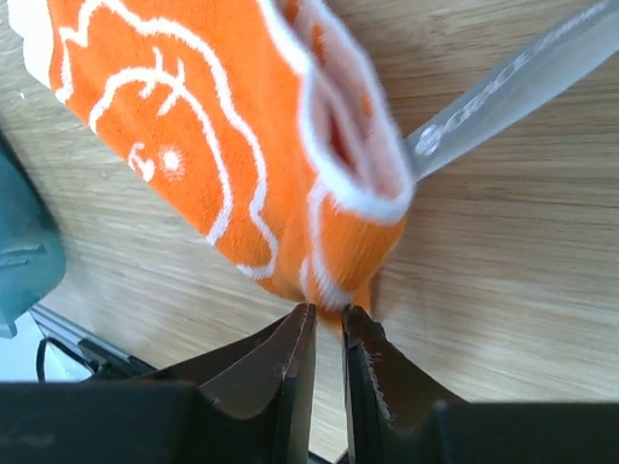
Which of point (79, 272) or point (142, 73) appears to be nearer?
point (142, 73)

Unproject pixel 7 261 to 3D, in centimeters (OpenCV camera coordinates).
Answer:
(-26.3, 2.6, 42.4)

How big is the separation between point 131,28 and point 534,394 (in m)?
0.226

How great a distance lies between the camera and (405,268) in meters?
0.187

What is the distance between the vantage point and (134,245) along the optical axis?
1.177 ft

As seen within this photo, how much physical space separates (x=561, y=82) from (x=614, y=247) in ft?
0.164

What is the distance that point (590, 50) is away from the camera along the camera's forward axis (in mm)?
108

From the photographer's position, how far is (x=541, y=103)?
121 mm

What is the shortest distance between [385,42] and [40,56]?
210 millimetres

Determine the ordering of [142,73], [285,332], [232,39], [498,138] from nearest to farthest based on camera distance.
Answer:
[285,332] < [498,138] < [232,39] < [142,73]

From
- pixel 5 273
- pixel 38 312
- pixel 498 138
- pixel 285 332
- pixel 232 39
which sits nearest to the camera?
pixel 285 332

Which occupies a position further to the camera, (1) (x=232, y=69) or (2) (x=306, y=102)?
(1) (x=232, y=69)

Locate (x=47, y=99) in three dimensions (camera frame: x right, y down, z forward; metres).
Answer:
(-0.180, -0.091, 0.338)

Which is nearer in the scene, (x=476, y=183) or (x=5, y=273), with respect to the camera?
(x=476, y=183)

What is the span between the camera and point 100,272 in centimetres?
44.0

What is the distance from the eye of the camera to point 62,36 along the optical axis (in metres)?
0.250

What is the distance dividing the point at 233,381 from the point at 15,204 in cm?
42.9

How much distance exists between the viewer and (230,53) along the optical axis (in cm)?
18.1

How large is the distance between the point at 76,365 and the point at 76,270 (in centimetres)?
24.7

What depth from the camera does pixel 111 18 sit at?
21.9 cm

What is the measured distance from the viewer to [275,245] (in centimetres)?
20.9

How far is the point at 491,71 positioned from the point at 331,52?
0.050 meters

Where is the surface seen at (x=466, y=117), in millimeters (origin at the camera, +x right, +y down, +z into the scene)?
(43, -31, 128)
